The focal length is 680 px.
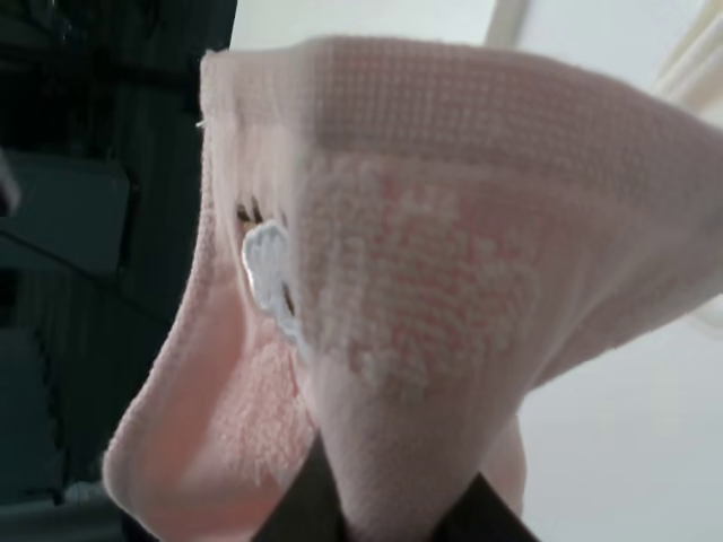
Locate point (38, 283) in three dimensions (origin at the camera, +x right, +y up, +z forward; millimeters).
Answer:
(-1443, -33, 3096)

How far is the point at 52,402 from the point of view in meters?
3.110

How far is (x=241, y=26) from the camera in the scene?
2.033ft

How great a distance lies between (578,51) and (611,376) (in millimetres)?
137

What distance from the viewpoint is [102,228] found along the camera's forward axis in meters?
2.440

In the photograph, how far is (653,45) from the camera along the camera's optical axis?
0.857 ft

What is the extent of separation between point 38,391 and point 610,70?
3268mm

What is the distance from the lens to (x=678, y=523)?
24.9cm

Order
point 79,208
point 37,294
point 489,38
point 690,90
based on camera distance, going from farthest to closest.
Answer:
1. point 37,294
2. point 79,208
3. point 489,38
4. point 690,90

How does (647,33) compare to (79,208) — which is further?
(79,208)

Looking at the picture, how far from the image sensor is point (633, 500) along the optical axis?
0.871 feet

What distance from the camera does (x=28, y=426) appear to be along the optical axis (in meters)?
3.092

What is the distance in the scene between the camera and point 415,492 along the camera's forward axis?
0.076 metres

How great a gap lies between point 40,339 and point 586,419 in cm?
320.6

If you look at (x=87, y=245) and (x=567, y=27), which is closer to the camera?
(x=567, y=27)

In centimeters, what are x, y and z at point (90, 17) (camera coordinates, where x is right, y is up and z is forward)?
(-98.5, 95.2, 252.5)

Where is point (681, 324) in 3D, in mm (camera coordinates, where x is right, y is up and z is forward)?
(117, -17, 249)

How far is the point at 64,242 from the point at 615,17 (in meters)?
2.409

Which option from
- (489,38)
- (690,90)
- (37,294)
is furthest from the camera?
(37,294)

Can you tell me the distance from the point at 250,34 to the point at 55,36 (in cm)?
223.3

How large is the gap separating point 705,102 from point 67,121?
2652mm

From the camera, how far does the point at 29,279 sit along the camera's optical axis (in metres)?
3.082

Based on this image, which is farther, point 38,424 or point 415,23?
point 38,424
